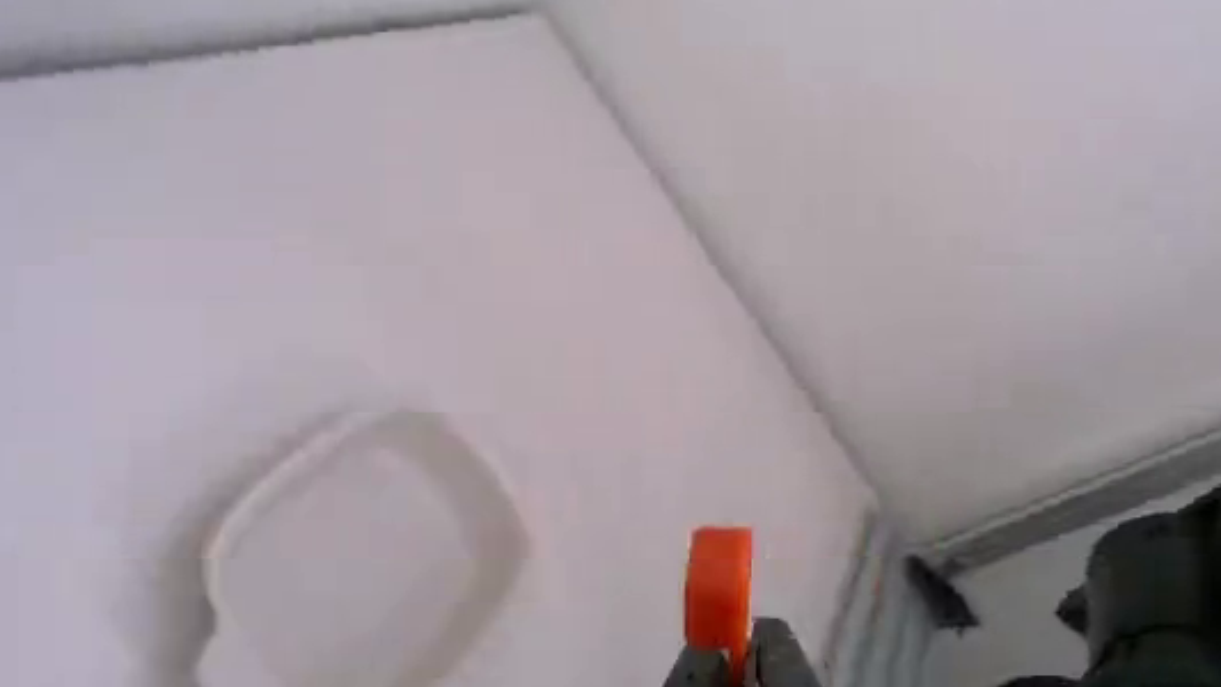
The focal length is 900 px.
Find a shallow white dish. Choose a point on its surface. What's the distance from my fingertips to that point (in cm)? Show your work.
Where the fingertips would meet: pixel (739, 672), depth ≈ 9.5 cm
Shallow white dish: pixel (360, 569), depth ≈ 50.0 cm
Forward = object depth − fingertip depth = 50.0 − 9.5 = 40.5 cm
Right of the fingertips ≈ -21.0 cm
Down from the fingertips ≈ 9.0 cm
Straight-line distance = √(forward² + right² + down²) = √(40.5² + (-21.0)² + 9.0²) = 46.5 cm
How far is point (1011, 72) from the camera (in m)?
0.863
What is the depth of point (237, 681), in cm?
38.4
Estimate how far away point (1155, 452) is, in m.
0.957
